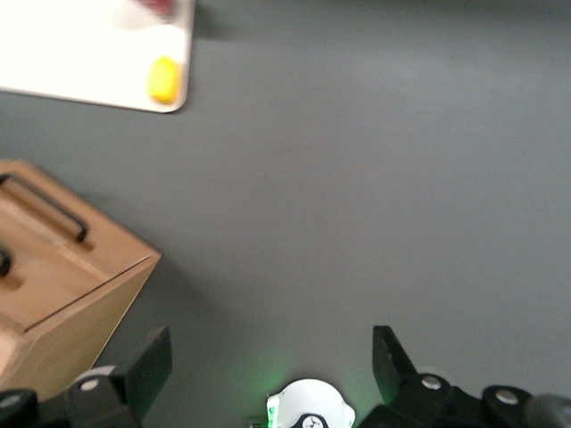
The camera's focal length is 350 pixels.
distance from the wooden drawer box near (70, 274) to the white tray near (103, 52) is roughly 41 centimetres
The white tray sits 62 centimetres from the camera.
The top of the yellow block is 3 centimetres above the table.
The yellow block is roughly 6 centimetres across.
